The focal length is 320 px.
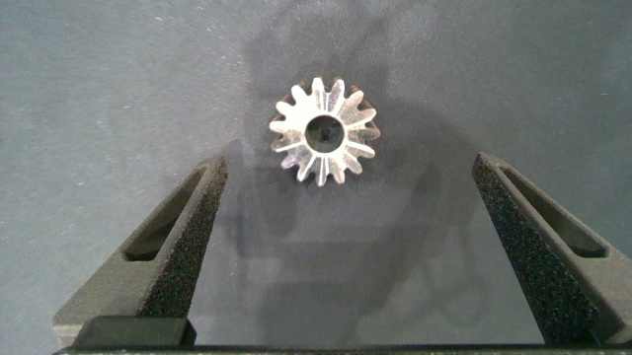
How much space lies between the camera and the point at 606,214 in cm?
16.2

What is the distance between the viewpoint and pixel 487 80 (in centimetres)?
14.0

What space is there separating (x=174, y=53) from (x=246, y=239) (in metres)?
0.10

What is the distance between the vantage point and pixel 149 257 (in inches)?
3.28

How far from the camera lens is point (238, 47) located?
0.448 feet

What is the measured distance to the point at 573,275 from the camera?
0.241ft

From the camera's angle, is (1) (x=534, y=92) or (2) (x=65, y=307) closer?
(2) (x=65, y=307)

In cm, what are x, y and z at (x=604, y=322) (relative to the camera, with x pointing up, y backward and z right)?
(-3.0, -6.6, 5.9)

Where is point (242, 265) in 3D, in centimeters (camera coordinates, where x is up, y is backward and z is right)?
(-4.8, -17.5, -4.3)

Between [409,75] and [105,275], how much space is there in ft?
0.42

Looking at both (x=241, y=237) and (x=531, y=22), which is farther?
(x=241, y=237)

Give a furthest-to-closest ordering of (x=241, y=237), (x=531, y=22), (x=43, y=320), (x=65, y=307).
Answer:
(x=43, y=320)
(x=241, y=237)
(x=531, y=22)
(x=65, y=307)

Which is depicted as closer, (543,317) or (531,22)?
(543,317)

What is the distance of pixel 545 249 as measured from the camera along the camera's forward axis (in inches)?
3.26

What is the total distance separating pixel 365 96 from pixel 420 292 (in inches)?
4.49

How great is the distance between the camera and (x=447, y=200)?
161 millimetres

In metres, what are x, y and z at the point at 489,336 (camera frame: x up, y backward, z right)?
(-0.096, -0.191, 0.102)

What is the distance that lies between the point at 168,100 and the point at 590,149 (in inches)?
7.78

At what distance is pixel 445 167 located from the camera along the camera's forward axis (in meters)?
0.15

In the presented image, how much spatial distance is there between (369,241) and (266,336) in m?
0.09

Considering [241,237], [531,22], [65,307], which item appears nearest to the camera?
[65,307]

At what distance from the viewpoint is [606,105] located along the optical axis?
0.14 m

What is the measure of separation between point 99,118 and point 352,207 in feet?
0.42
